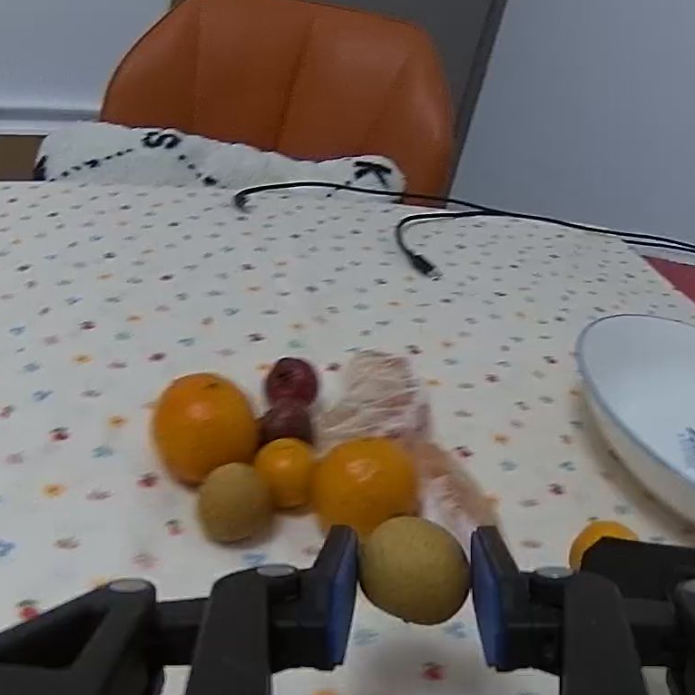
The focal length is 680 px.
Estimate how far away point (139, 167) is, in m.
0.736
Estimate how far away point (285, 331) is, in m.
0.360
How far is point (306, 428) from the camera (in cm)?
26.9
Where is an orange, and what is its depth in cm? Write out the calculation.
Position in the image: (206, 428)
Edges: (155, 445), (249, 404)
Size in pixels = √((249 − 155)² + (445 − 404)²) = 103 px
Real size ≈ 3.8 cm
Distance from the camera = focal length × real size / size in pixels = 680 × 3.8 / 103 = 25.1 cm
